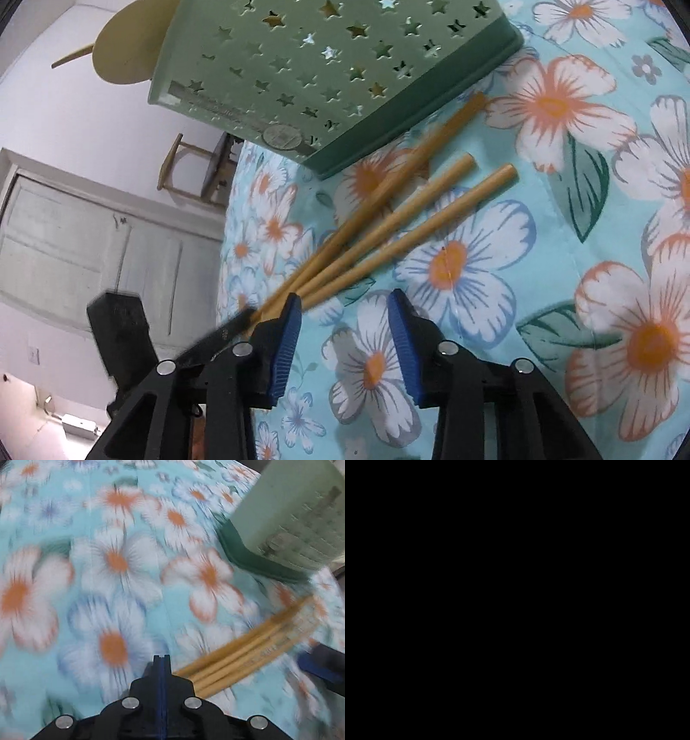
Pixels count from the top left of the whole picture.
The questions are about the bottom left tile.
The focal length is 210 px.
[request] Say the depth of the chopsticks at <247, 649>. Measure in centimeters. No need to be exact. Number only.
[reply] 15
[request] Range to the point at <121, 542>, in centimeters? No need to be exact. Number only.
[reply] 14
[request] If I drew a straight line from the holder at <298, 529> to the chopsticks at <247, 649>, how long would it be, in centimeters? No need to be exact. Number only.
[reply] 12
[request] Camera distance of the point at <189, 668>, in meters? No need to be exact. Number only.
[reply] 0.12
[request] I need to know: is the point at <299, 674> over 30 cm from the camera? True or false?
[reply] False.
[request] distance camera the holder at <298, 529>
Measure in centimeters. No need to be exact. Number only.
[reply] 16
